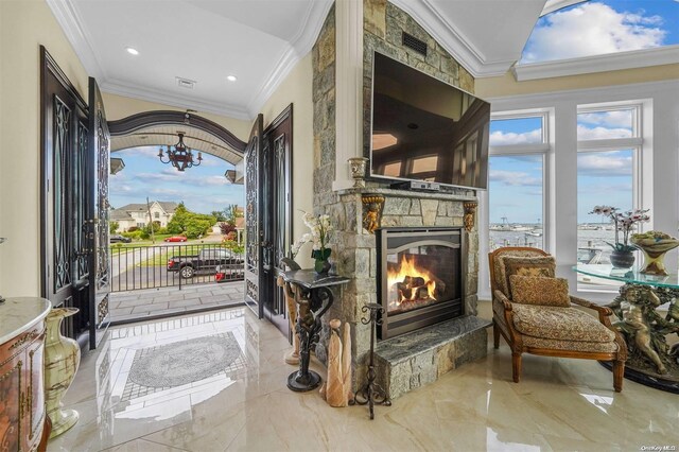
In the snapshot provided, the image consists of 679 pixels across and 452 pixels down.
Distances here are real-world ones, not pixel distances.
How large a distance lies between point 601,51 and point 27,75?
5273 mm

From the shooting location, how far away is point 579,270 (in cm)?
260

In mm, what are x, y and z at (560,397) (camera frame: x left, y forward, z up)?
(-1620, 1994, -1254)

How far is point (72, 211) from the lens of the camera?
8.67 feet

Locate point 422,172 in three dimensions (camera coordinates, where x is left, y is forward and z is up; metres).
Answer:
(-0.70, 2.27, 0.45)

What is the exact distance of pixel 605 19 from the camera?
3.02m

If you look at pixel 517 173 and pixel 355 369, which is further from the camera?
pixel 517 173

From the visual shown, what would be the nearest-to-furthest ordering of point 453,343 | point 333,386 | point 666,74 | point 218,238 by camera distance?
point 333,386 < point 453,343 < point 666,74 < point 218,238

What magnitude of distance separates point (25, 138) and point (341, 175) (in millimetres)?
2181

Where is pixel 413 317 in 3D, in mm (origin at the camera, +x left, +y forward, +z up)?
(-646, 2387, -804)

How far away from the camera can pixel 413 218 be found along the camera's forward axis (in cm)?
231

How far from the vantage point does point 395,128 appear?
82.7 inches

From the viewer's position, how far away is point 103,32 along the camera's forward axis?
264 centimetres

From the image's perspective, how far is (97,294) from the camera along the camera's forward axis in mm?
2793

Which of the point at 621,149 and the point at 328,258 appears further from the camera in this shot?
the point at 621,149

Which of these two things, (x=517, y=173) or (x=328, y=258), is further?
(x=517, y=173)

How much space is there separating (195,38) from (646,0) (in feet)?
15.7

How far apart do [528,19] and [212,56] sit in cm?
323

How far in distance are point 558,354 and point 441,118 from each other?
211 cm

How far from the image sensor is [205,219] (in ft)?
29.4

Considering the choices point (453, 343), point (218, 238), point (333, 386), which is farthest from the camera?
point (218, 238)

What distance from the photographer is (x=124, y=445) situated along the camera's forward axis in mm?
1570

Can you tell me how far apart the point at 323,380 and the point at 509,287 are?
1984 millimetres
